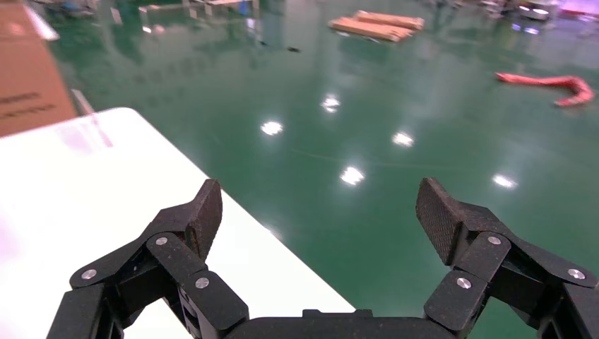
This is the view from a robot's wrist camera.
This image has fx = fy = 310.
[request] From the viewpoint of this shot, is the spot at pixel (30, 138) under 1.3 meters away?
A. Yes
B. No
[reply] A. Yes
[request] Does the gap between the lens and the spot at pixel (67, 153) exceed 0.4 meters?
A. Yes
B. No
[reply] A. Yes
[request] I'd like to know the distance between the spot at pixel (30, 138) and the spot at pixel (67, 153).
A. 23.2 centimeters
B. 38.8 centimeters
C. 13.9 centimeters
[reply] C. 13.9 centimeters
